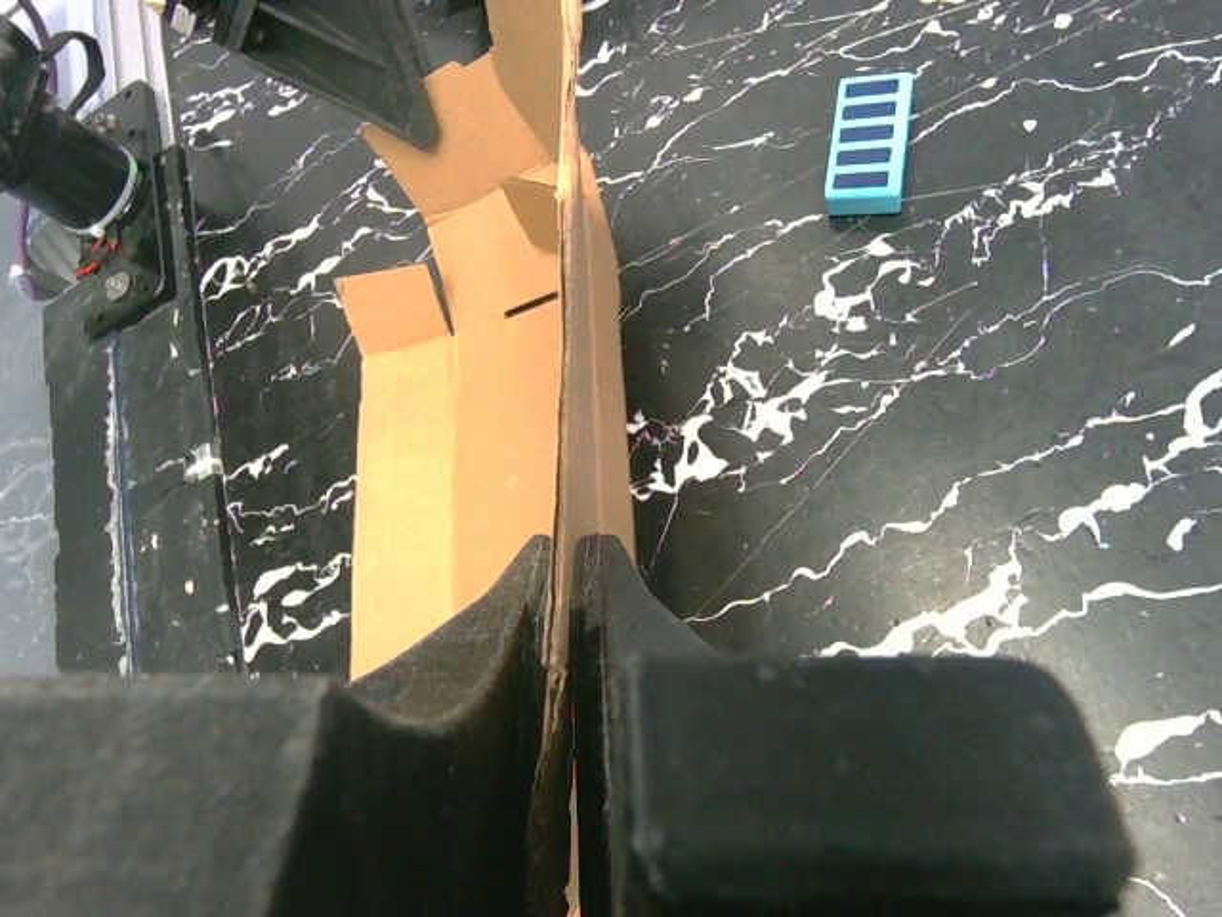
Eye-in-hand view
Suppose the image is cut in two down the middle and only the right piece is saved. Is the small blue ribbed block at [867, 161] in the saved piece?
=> yes
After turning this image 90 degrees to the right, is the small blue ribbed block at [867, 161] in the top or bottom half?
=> bottom
